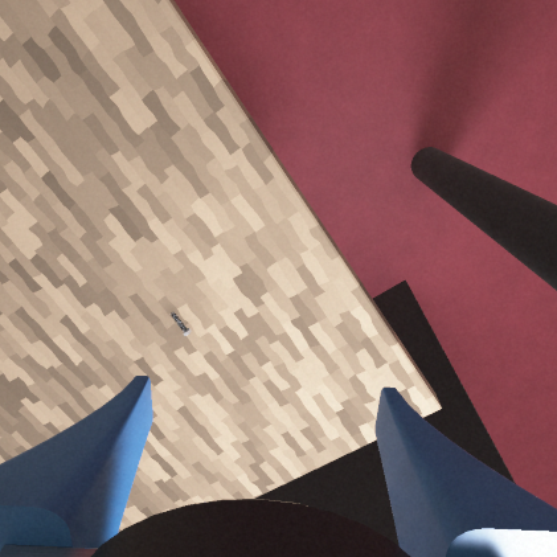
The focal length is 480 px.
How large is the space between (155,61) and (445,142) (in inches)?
41.94

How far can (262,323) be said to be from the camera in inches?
18.00

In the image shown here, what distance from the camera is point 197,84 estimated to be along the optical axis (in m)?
0.380

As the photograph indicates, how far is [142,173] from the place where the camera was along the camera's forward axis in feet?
1.341

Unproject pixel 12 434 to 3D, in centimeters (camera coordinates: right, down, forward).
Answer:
(-29.2, 17.1, 52.1)

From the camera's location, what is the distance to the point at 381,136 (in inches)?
50.35

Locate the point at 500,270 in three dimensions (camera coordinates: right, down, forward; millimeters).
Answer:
(641, -23, 1403)

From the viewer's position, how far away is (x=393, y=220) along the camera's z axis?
1.361 meters

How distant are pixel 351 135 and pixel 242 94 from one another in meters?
0.303

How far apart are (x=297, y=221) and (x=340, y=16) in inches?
38.19

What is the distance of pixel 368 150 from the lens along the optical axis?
129.3cm

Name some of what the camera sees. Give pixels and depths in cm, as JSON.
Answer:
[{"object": "bolt", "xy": [180, 324], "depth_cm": 45.5}]

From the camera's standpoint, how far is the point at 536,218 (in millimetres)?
646

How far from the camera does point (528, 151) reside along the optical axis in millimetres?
1278

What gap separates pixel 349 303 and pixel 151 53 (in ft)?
0.877
